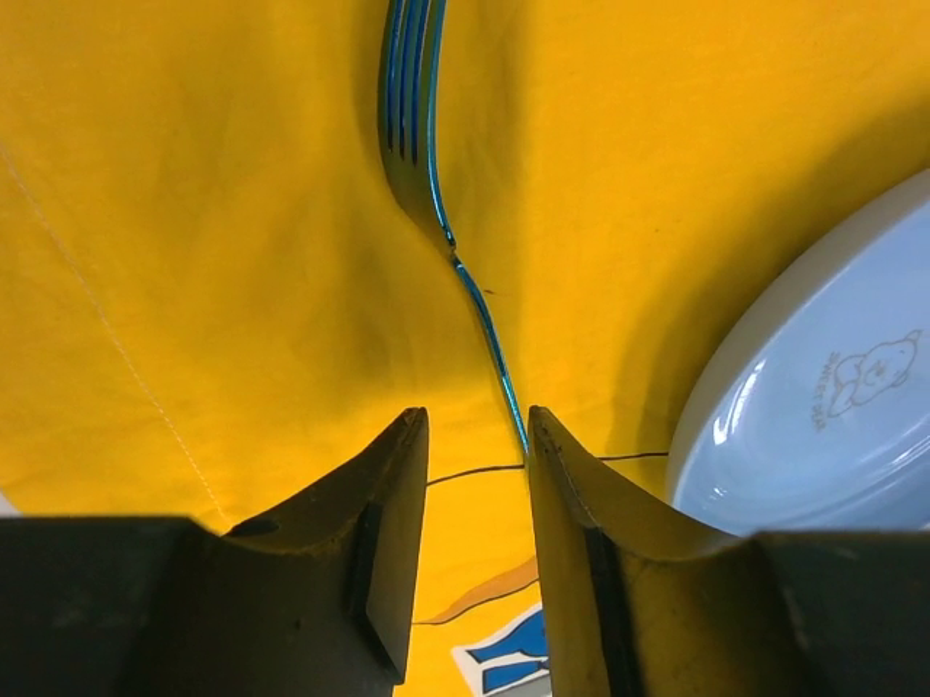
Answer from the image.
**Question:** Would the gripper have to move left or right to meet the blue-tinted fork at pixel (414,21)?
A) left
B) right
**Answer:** A

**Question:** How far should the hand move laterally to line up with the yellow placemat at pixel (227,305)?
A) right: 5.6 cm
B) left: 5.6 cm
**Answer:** B

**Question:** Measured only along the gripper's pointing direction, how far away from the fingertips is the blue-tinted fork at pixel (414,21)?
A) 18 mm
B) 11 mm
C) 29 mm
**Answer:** C

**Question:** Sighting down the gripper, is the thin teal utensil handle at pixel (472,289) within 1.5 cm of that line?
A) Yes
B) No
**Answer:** B

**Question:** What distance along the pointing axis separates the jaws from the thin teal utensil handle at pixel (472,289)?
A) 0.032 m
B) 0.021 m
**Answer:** B

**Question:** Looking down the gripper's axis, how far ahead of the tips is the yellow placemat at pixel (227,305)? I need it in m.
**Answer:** 0.007 m

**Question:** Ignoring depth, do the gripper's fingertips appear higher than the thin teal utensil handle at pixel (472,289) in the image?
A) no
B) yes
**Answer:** A

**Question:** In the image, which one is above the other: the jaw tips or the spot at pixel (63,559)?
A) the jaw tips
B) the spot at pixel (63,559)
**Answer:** A

